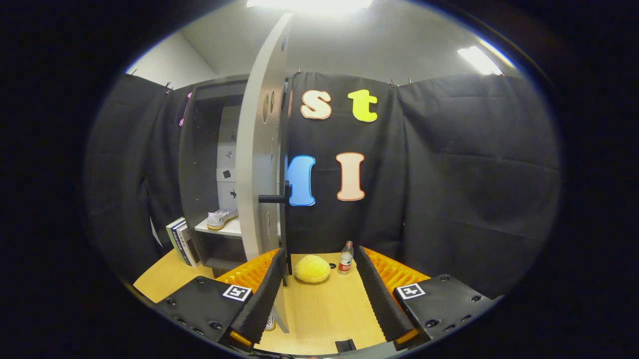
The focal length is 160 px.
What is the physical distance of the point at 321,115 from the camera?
1.533 ft

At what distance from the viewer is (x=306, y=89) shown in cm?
44.3

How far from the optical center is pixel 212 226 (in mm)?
231

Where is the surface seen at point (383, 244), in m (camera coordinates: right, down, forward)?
(0.230, 0.258, 0.569)

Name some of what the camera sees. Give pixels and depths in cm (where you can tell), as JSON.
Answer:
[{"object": "dark bar handle", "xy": [274, 198]}, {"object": "small water bottle", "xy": [346, 258]}, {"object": "open cabinet door", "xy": [259, 160]}, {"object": "wooden table", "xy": [324, 314]}, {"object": "white shoe", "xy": [222, 218], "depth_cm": 25.3}]

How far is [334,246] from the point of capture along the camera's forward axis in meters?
0.528

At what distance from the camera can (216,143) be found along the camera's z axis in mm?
325

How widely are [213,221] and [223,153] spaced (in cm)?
20.0

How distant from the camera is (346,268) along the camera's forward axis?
390mm

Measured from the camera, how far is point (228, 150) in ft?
1.129

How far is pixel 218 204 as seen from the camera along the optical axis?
34.7cm

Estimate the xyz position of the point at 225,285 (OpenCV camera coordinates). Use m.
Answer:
(-0.054, 0.064, 0.061)
